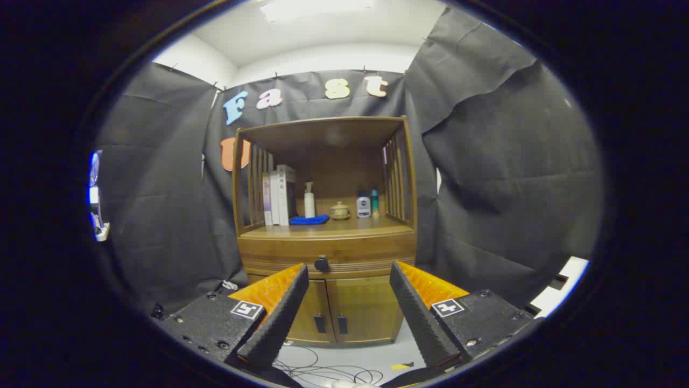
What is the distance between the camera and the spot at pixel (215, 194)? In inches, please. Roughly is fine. approximately 40 in
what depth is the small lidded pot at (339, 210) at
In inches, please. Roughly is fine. approximately 29 in
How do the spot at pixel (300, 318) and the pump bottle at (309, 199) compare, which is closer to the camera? the spot at pixel (300, 318)
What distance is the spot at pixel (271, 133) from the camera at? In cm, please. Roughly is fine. approximately 53 cm
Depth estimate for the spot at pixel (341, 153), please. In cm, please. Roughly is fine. approximately 81 cm
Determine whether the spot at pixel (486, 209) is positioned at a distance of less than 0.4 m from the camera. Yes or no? no
